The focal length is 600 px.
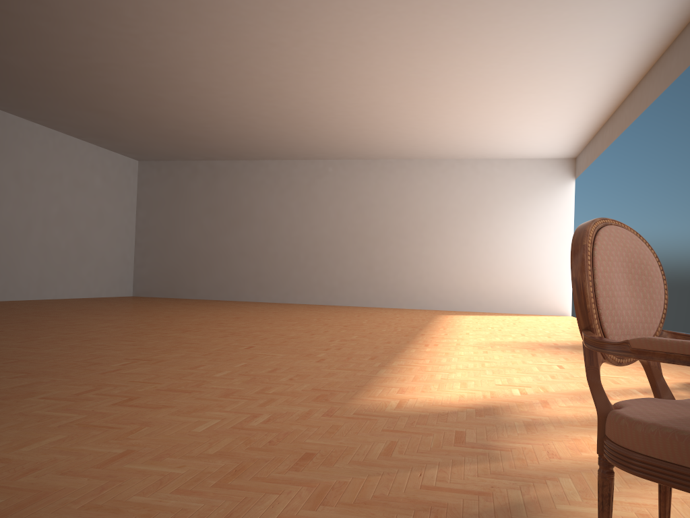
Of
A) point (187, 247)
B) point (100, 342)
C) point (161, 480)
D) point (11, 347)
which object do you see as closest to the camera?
point (161, 480)

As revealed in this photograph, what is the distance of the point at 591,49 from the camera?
8.21 metres

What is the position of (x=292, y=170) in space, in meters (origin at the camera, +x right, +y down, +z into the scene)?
(-1.48, -2.66, 16.69)

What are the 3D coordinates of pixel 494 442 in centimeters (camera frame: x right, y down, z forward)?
(69, 81, 276)

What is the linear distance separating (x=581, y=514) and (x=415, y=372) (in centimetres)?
289

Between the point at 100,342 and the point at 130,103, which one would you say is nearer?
the point at 100,342

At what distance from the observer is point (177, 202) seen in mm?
17390

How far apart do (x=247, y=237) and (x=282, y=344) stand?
35.4 ft

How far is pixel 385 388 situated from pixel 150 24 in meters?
6.27

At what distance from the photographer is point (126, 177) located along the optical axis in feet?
56.1

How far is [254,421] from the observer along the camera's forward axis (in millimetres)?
3003

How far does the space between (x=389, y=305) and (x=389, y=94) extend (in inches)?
270

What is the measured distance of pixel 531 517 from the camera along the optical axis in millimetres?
1883

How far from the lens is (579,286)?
1555 mm

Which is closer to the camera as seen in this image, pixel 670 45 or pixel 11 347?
pixel 11 347

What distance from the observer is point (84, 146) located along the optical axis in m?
15.2

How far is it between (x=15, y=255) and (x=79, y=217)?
7.71ft

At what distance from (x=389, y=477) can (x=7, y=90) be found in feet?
38.4

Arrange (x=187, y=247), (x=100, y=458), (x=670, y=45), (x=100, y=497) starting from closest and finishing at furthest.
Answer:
(x=100, y=497) → (x=100, y=458) → (x=670, y=45) → (x=187, y=247)

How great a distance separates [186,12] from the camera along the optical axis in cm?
750

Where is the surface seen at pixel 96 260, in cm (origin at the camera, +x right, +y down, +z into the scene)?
(-660, -15, 1587)

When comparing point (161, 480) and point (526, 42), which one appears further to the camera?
point (526, 42)

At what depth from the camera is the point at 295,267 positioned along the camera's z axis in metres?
16.6
